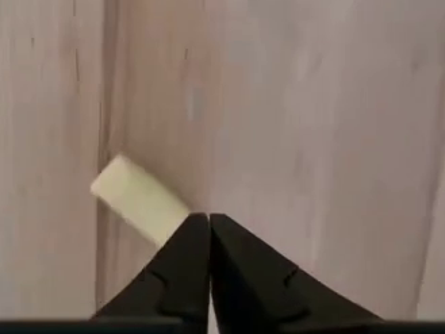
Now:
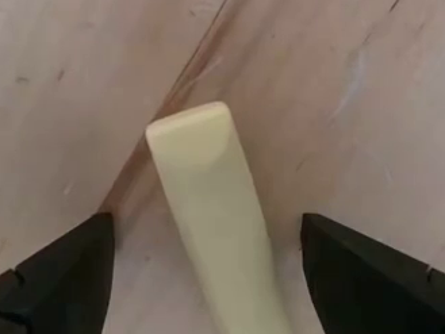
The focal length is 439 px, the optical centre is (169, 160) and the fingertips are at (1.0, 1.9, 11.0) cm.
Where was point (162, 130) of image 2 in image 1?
[97, 184]
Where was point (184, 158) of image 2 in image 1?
[112, 195]
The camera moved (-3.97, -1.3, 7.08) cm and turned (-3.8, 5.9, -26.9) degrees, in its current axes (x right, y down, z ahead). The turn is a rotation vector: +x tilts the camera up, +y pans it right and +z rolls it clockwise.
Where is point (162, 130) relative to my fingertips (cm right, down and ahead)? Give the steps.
Match in image 1: (97, 184)
Lens distortion: small
With the camera's turn undone = (97, 184) rotated by (3.8, -5.9, 26.9) degrees = (55, 110)
Parallax in x = 55 - 162 = -107 px
Pixels from centre = 55 - 169 = -114 px
Depth = (focal length * move right - pixels from centre * move ahead) / parallax = (439 * (-3.97) - (-114) * 7.08) / (-107) = (-1742.83 - (-807.12)) / (-107) = -935.71 / (-107) = 8.7 cm
Right of the camera = (x - centre x) * depth / focal length = (162 - 169) * 8.7 / 439 = -0.1 cm
Down from the camera = (y - centre y) * depth / focal length = (130 - 160) * 8.7 / 439 = -0.6 cm
From the fingertips = (right, down, depth) - fingertips = (-0.1, -0.6, 8.7) - (1.0, 1.9, 11.0) = (-1.1, -2.5, -2.3) cm
Between the fingers? no
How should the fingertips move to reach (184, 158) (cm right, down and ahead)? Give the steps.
Match in image 1: (112, 195)
Lens distortion: small
With the camera's turn undone = (112, 195) rotated by (3.8, -5.9, 26.9) degrees = (64, 127)
Parallax in x = 64 - 184 = -120 px
Pixels from centre = 64 - 169 = -105 px
Depth = (focal length * move right - pixels from centre * move ahead) / parallax = (439 * (-3.97) - (-105) * 7.08) / (-120) = (-1742.83 - (-743.4)) / (-120) = -999.43 / (-120) = 8.3 cm
Right of the camera = (x - centre x) * depth / focal length = (184 - 169) * 8.3 / 439 = 0.3 cm
Down from the camera = (y - centre y) * depth / focal length = (158 - 160) * 8.3 / 439 = 0.0 cm
From the fingertips = (right, down, depth) - fingertips = (0.3, 0.0, 8.3) - (1.0, 1.9, 11.0) = (-0.7, -1.9, -2.7) cm
Between the fingers? no
